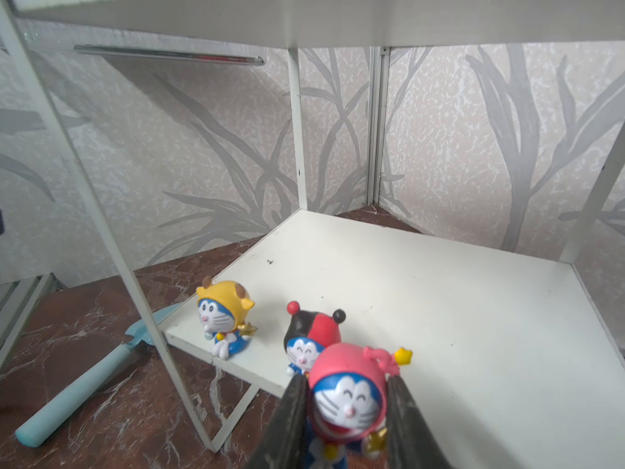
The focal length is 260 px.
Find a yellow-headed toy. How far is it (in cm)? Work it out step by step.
Pixel: (224, 303)
Edge pixels: (218, 282), (239, 351)
Apparent size = sqrt((239 - 218)**2 + (351 - 282)**2) = 72 px
True size ~ 4.4 cm
Depth = focal length * true size / apparent size = 260 * 4.4 / 72 = 15.9 cm
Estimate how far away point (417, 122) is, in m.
0.608
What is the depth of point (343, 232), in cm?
29.0
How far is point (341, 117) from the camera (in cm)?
66.5
